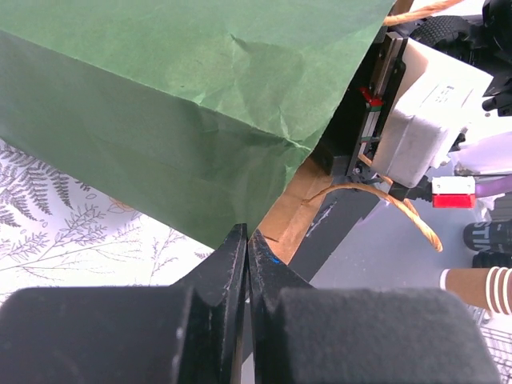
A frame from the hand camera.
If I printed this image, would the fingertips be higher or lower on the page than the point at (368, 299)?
higher

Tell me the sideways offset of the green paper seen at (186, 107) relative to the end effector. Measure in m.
left 0.025 m

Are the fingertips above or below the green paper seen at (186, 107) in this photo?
below

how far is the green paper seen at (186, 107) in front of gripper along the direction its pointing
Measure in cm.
2.6 cm

